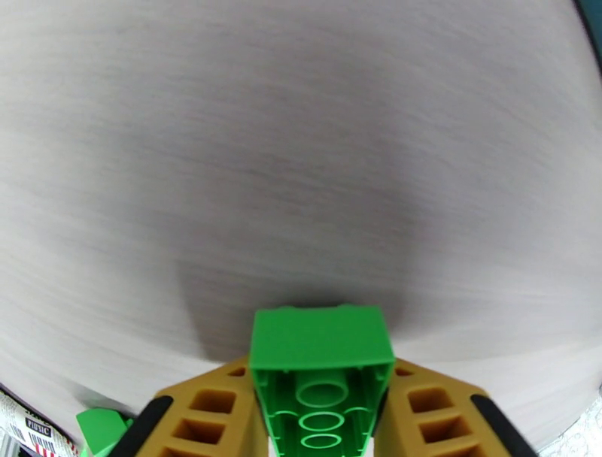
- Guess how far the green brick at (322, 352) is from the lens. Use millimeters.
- The camera is 65 mm from the green brick at (322, 352).
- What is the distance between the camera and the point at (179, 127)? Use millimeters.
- 60 mm, roughly.
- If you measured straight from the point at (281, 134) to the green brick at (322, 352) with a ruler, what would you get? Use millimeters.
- 47 mm or so.
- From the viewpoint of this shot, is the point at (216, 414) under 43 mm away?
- no
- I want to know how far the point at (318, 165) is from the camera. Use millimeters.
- Around 68 mm.
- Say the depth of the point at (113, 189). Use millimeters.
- Approximately 64 mm.
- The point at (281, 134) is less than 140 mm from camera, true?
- yes
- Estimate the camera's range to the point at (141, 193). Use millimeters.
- Roughly 65 mm.
